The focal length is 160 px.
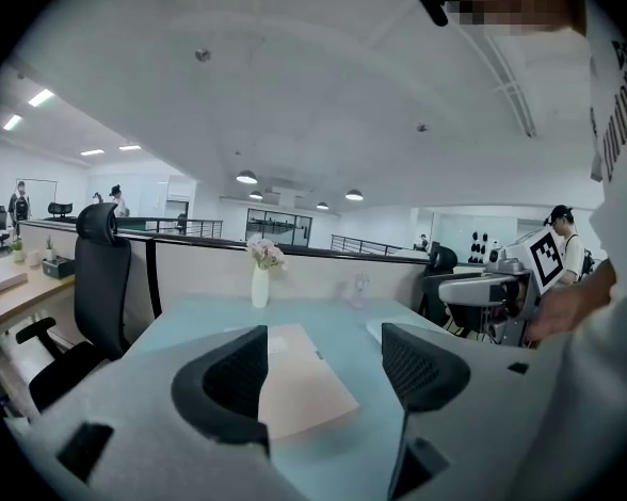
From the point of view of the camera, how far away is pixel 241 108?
238.7 cm

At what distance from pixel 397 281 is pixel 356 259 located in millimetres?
389

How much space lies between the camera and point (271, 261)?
0.636m

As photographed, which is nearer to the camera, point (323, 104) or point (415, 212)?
point (323, 104)

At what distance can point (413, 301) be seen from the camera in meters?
1.111

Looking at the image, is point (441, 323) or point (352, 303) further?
point (441, 323)

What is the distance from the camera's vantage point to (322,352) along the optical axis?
1.503ft

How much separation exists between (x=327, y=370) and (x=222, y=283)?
0.607 metres

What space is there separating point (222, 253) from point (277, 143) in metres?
4.183

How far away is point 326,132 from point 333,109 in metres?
0.717

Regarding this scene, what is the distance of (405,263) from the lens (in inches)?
39.70

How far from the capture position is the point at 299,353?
37.1 centimetres

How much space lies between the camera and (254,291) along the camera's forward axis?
65.9 centimetres

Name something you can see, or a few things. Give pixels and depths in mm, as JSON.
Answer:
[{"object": "beige folder", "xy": [303, 387], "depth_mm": 270}]

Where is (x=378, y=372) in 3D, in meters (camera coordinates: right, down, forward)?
(0.181, 0.356, 0.378)

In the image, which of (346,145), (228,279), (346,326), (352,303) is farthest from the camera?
(346,145)

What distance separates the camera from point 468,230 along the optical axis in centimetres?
359.7

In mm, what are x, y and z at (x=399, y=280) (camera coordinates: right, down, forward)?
(594, 215, 1016)
